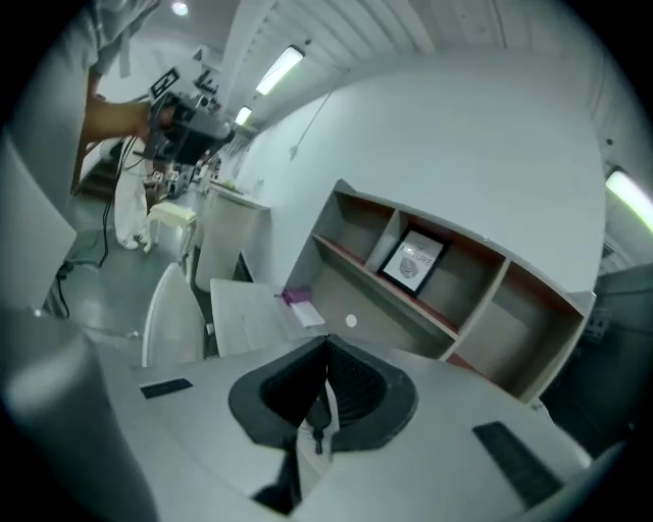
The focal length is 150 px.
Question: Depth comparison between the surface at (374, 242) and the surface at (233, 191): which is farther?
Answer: surface at (233, 191)

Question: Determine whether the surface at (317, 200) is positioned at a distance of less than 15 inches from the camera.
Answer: no

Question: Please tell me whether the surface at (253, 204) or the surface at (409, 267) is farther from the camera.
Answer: surface at (253, 204)

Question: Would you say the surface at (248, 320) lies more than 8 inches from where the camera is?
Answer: yes

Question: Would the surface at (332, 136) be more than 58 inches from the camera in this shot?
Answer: no

